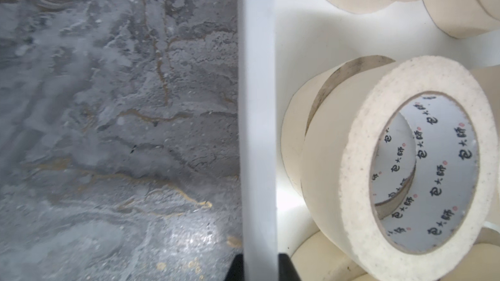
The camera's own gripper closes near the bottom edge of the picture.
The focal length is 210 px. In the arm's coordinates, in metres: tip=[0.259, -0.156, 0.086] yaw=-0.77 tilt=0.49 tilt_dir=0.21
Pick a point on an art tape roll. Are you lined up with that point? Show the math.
Art tape roll: at (408, 247)
Spot straight below the gripper: (262, 267)
Error right in the image ≈ 0.076 m
Error up in the image ≈ 0.001 m
Image right, in the arm's axes = (cos(yaw), sin(yaw)) = (cos(-0.77), sin(-0.77)) = (0.718, -0.696)
Image up, in the arm's axes = (-sin(yaw), cos(yaw)) = (0.696, 0.718)
Move = error right × image right + error up × image up = 0.076 × (0.718, -0.696) + 0.001 × (0.696, 0.718) = (0.055, -0.052) m
New position = tip + move = (0.259, -0.156) + (0.055, -0.052) = (0.314, -0.208) m
Distance to move = √(0.055² + (-0.052)²) = 0.076 m
Lined up (within 0.02 m)? 0.076 ≥ 0.02, so no
